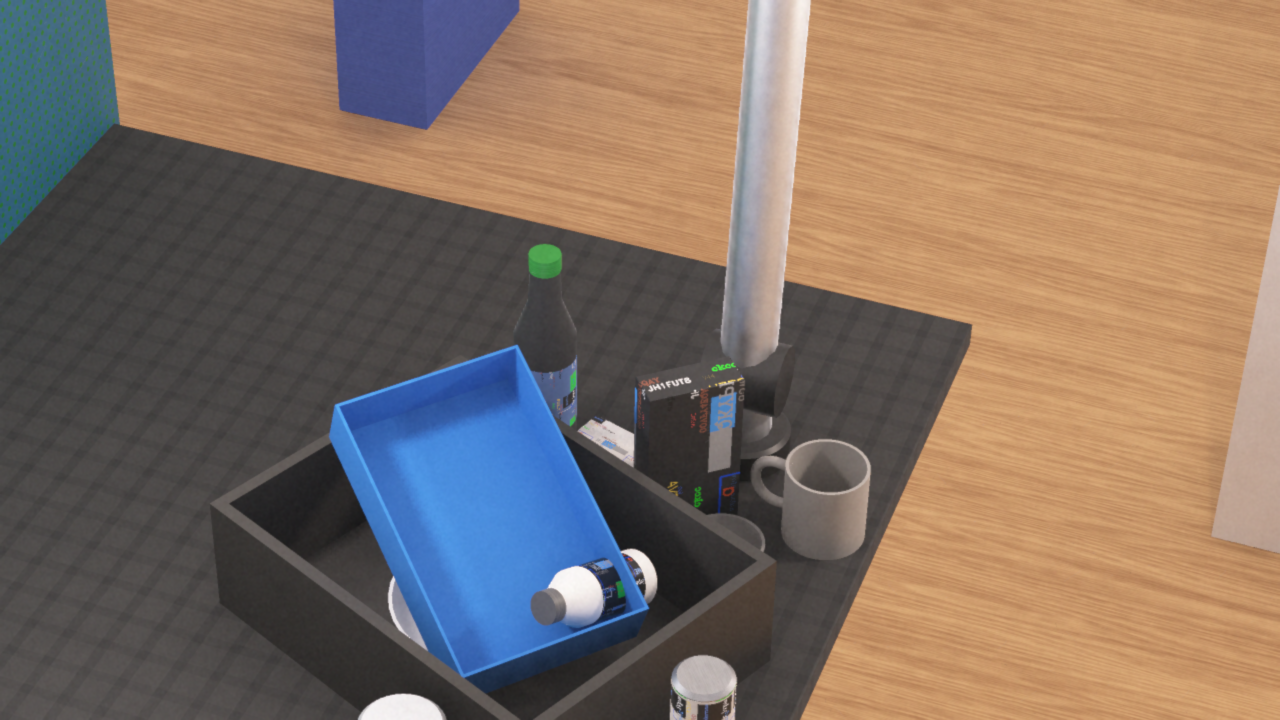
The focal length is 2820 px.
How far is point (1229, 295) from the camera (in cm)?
448.3
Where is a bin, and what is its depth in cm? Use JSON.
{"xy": [480, 515], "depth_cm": 247.5}
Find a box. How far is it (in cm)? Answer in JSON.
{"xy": [692, 432], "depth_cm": 257.1}
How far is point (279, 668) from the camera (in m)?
2.488
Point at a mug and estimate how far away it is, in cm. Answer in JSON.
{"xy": [820, 497], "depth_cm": 256.4}
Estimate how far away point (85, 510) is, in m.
2.646
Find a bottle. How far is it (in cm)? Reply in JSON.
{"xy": [592, 591], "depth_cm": 240.3}
